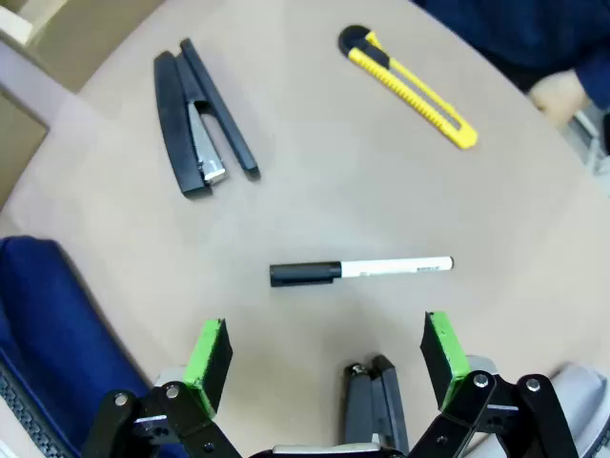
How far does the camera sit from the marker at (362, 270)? about 0.245 m
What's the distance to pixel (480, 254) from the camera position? about 0.262 m
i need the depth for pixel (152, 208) about 0.238 m
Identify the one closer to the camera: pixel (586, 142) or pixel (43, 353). pixel (43, 353)
